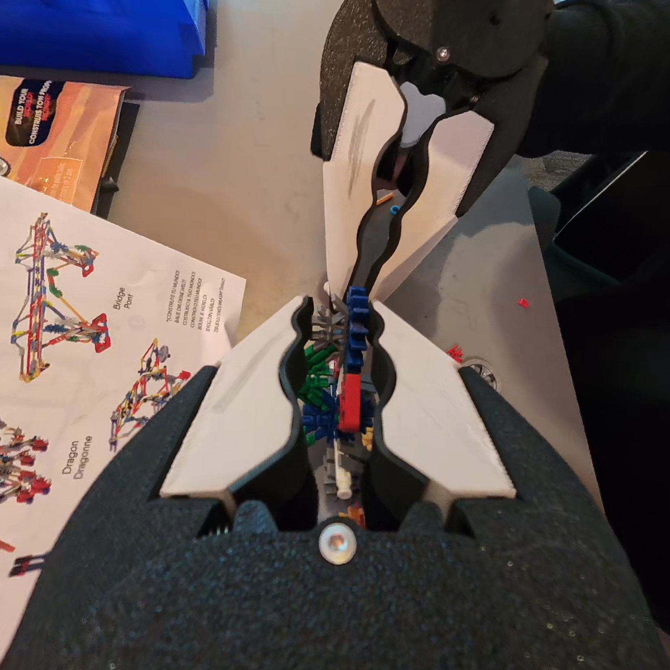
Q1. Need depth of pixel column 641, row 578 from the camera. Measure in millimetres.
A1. It's about 290mm away.

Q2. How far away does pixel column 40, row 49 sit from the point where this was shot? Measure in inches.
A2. It's about 11.3in away.

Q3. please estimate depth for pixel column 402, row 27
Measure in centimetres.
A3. Close to 12.8cm.

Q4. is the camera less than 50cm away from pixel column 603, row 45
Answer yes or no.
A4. Yes.

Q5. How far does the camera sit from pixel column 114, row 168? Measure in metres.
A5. I'd say 0.284m.

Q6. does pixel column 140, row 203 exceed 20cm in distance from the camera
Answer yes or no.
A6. Yes.

